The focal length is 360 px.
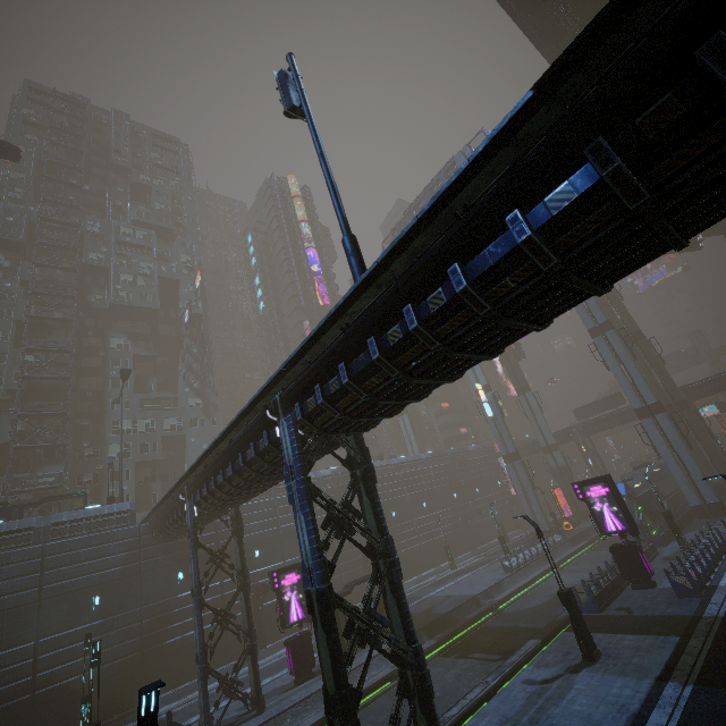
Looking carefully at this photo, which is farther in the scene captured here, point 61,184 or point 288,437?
point 61,184

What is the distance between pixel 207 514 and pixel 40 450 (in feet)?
96.4

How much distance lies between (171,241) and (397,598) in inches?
2715

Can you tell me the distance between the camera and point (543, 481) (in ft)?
222

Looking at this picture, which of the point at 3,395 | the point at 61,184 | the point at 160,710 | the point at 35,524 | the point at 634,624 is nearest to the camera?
the point at 634,624

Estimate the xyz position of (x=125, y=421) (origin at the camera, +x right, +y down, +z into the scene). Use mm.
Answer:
(-30054, 7388, 45906)

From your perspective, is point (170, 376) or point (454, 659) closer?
point (454, 659)

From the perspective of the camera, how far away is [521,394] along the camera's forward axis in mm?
55094

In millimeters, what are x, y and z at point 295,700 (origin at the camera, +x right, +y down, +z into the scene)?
(-3524, 17620, 18953)

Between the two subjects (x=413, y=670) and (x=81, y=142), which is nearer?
(x=413, y=670)

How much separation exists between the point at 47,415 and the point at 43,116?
176 feet

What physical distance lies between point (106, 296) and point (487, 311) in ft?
190

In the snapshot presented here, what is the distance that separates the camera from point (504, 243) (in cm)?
618

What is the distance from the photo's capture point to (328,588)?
10.1 metres

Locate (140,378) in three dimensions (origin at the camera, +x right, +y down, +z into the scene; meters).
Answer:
(-31.11, 2.14, 50.66)

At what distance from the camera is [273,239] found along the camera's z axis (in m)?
77.5

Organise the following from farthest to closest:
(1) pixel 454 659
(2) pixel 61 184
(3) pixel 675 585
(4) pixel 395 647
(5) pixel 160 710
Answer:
(2) pixel 61 184 → (5) pixel 160 710 → (1) pixel 454 659 → (3) pixel 675 585 → (4) pixel 395 647

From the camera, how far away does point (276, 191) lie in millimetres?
78375

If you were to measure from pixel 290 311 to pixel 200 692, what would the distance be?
58324 millimetres

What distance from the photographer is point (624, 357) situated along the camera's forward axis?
3591cm

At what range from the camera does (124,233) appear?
54.9m

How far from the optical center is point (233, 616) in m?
19.8

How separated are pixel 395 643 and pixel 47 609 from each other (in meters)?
28.7
